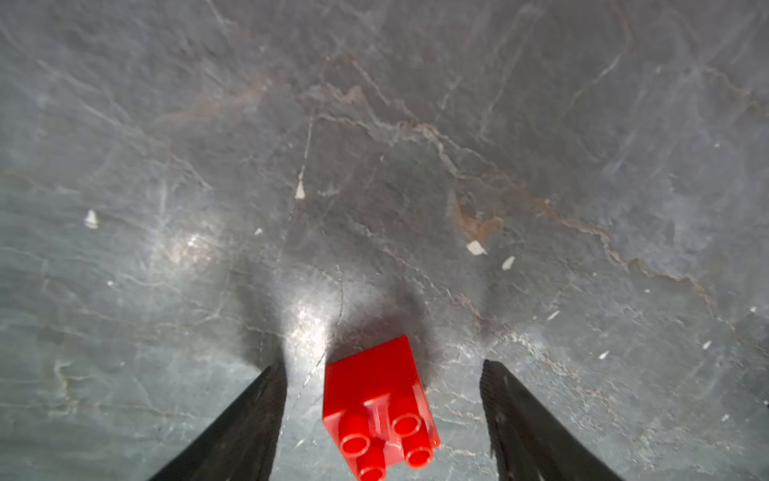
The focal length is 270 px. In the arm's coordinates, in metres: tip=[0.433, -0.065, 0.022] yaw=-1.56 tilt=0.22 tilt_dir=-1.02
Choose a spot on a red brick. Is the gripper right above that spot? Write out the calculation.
Red brick: at (374, 400)
Going straight down, the gripper lands at: (384, 382)
Gap right in the picture ≈ -0.006 m
Gap up in the picture ≈ 0.008 m, ignoring height (the point only appears below the landing spot because of the viewpoint)
Picture right, in the arm's axes = (cos(yaw), sin(yaw)) = (cos(-1.56), sin(-1.56)) = (0.011, -1.000)
Picture up, in the arm's axes = (-sin(yaw), cos(yaw)) = (1.000, 0.011)
Move = gap right × picture right + gap up × picture up = -0.006 × (0.011, -1.000) + 0.008 × (1.000, 0.011) = (0.008, 0.006) m
Goal = tip + move = (0.433, -0.065) + (0.008, 0.006) = (0.441, -0.059) m
Distance to move = √(0.008² + 0.006²) = 0.010 m
Lined up (within 0.02 m)? 0.010 < 0.02, so yes
